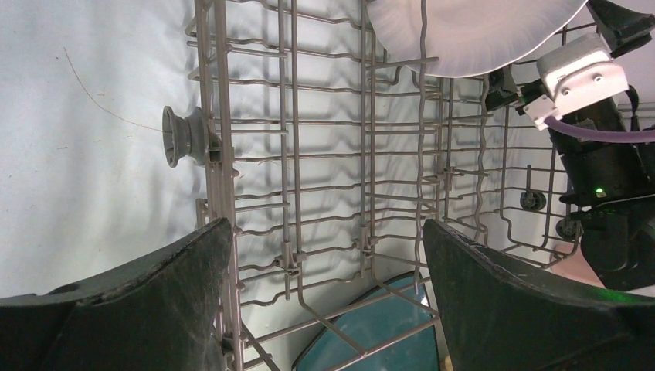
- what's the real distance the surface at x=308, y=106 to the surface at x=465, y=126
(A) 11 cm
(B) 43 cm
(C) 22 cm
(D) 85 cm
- (C)
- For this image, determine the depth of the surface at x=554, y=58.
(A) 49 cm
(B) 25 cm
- (B)
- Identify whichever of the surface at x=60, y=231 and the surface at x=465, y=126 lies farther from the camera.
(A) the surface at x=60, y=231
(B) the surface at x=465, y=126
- (B)
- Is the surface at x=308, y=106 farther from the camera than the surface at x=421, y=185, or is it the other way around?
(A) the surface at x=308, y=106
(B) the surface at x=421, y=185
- (B)
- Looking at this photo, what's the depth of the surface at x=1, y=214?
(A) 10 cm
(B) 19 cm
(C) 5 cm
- (B)
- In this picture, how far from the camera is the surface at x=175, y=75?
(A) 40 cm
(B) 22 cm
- (B)
